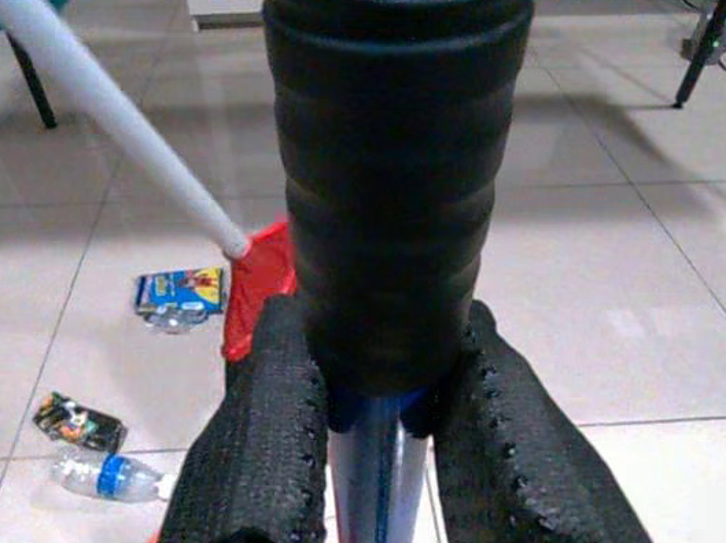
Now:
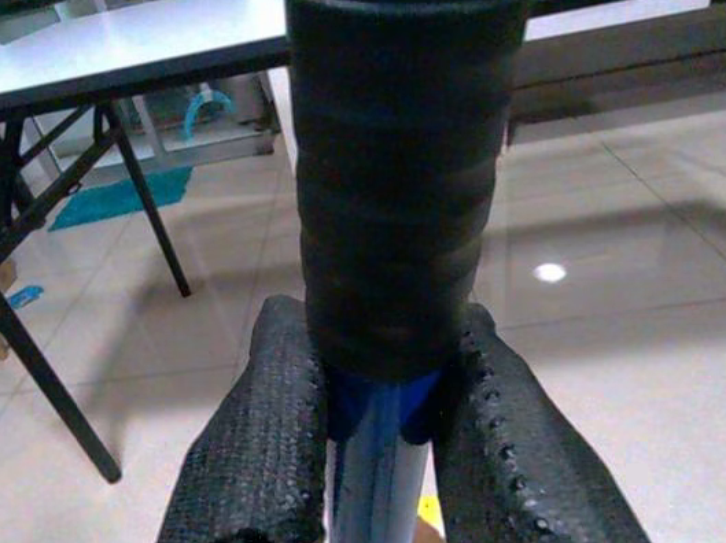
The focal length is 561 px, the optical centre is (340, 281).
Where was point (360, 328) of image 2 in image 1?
on the gripper
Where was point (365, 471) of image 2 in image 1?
on the gripper
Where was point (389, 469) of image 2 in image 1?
on the gripper
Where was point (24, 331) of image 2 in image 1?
out of view
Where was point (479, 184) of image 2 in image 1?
on the gripper
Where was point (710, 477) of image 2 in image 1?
[557, 335]
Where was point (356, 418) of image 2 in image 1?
on the gripper
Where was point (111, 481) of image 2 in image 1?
out of view
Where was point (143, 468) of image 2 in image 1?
out of view
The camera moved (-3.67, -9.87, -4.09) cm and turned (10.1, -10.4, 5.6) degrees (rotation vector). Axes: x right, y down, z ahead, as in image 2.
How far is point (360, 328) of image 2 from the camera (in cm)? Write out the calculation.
Match in image 1: it moves with the camera, so can't triangulate
Depth by eye ~ 6.9 cm
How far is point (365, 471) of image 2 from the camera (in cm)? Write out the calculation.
Match in image 1: it moves with the camera, so can't triangulate
Depth by eye ~ 9.1 cm
